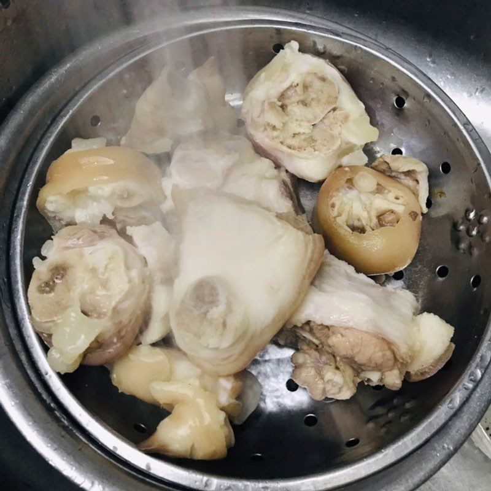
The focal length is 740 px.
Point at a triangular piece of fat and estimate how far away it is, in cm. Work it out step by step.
Location: (235, 277)
Edge pixels: (218, 373), (248, 202)
Size in pixels = √((248 - 218)² + (373 - 202)²) = 174 px
Actual size ≈ 8.5 cm
Distance from the camera = focal length × actual size / size in pixels = 740 × 8.5 / 174 = 36.1 cm
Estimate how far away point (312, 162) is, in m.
0.421
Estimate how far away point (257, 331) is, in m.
0.359
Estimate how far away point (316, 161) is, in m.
0.421
